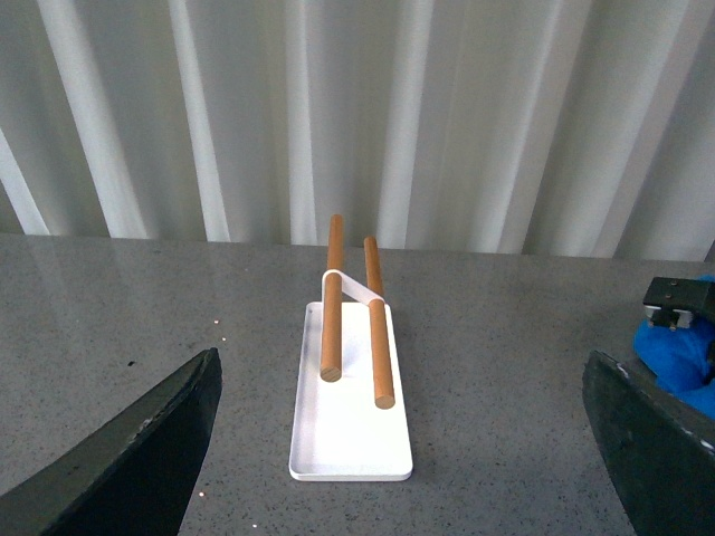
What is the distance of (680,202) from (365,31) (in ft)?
1.863

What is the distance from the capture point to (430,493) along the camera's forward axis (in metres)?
0.368

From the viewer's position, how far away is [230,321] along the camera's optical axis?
1.821 ft

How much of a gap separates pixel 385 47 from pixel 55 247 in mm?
586

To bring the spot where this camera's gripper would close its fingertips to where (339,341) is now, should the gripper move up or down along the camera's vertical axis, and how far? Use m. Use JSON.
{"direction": "down", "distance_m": 0.027}

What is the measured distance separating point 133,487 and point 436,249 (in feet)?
2.395

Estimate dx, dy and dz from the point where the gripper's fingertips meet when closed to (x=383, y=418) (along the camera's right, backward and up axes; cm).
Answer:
(1.6, -32.8, -11.7)

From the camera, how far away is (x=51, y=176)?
69.0cm

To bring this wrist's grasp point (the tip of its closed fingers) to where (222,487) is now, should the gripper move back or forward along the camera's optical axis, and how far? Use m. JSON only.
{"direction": "forward", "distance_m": 0.263}

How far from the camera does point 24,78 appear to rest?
612mm

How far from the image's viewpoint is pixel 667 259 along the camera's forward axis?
76.5 centimetres

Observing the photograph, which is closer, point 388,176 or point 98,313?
point 98,313

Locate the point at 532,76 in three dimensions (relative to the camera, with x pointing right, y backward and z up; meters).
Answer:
(0.231, -0.586, 0.262)

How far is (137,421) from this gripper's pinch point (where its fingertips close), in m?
0.053

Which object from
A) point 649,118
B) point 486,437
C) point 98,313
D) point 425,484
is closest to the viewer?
point 425,484

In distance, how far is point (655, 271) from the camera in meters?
0.716

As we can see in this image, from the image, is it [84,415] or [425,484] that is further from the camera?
[84,415]

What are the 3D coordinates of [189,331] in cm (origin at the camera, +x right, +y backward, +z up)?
(-20.2, -53.5, -6.8)

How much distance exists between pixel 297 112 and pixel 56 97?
0.354 metres

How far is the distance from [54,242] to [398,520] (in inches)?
26.67

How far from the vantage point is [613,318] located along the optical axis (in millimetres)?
597

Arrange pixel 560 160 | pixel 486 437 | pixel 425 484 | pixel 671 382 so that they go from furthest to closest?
pixel 560 160
pixel 671 382
pixel 486 437
pixel 425 484

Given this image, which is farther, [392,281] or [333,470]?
[392,281]

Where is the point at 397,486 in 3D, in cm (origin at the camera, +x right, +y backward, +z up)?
(3.3, -37.2, -17.7)

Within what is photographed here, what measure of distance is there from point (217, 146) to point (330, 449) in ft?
1.446

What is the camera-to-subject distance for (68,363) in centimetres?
48.0

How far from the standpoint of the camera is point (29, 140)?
2.117 feet
